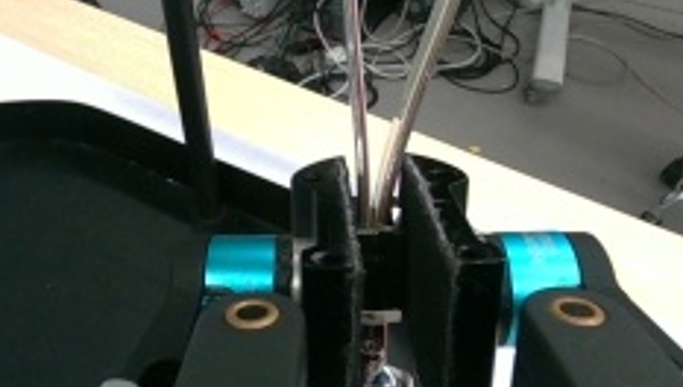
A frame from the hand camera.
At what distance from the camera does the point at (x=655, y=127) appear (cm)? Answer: 159.5 cm
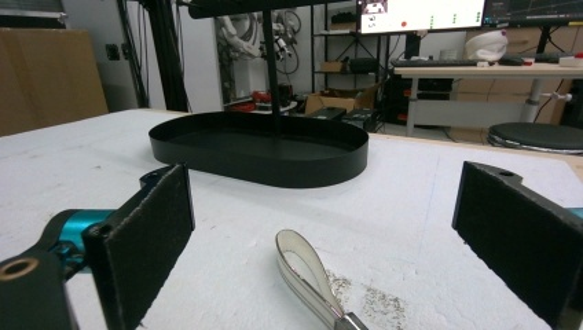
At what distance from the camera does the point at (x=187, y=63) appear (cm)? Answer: 231.9 cm
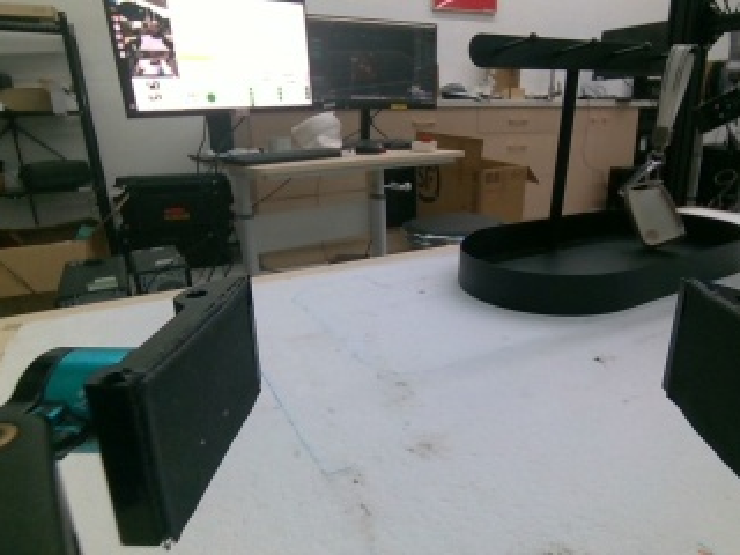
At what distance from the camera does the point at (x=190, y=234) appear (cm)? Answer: 216.0 cm
